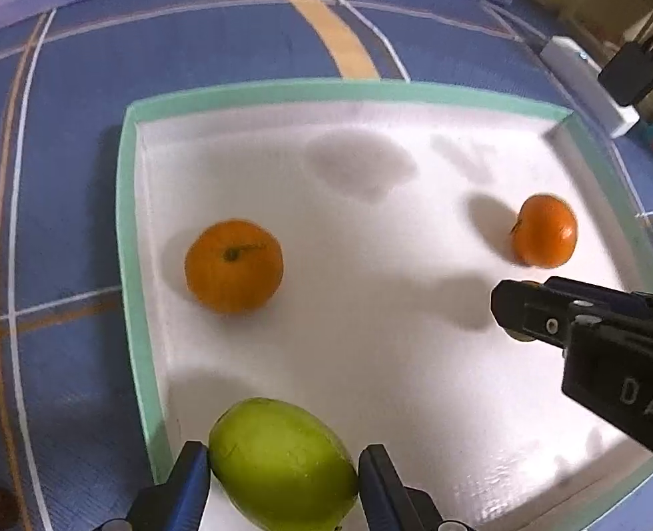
(1) In terms of distance from the camera, by what margin does the point at 57,321 exceed the point at 266,401 in metres? Digits only.
Solution: 0.029
(2) Does the point at 154,20 or the point at 168,277 sit farther from the camera?
Solution: point at 154,20
(3) What distance separates the point at 494,157 from the camera in metres? Digits only.
Solution: 0.237
(4) Guess how far the point at 170,4 is from the lens. Answer in metres. Digits only.
Solution: 0.254
(5) From this vantage point, how far off is the point at 510,198 in metres? Digits only.
Solution: 0.223
